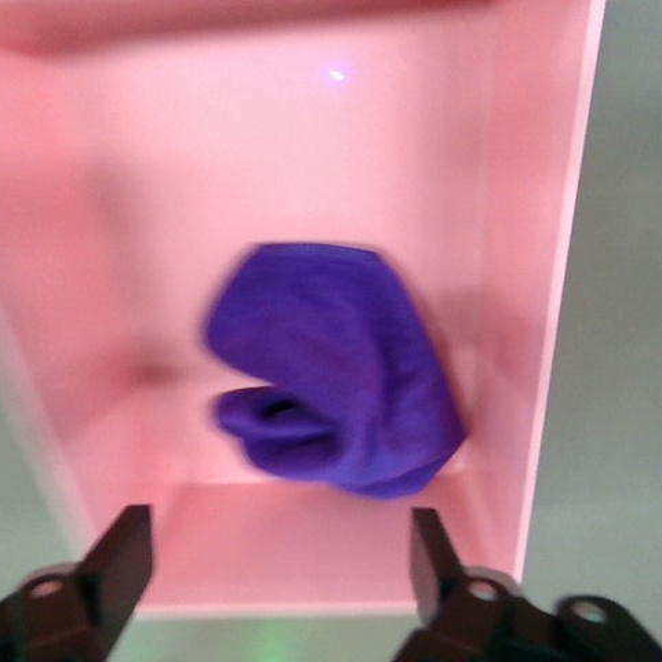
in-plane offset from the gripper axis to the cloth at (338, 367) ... 0.8 inches right; 1.0 inches up
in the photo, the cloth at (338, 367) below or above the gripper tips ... above
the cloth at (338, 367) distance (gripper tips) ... 5.5 inches
